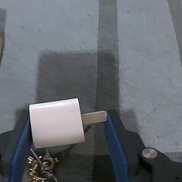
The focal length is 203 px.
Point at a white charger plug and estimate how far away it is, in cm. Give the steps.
Location: (57, 122)
Edge pixels: (65, 99), (71, 144)
Apparent span = √((71 - 65)² + (144 - 99)²) = 45 px
Physical span ≈ 2.6 cm
Distance from the camera = focal length × physical span / apparent span = 203 × 2.6 / 45 = 11.7 cm
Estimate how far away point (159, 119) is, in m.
0.21
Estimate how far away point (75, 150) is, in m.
0.20
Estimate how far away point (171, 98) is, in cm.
22.1
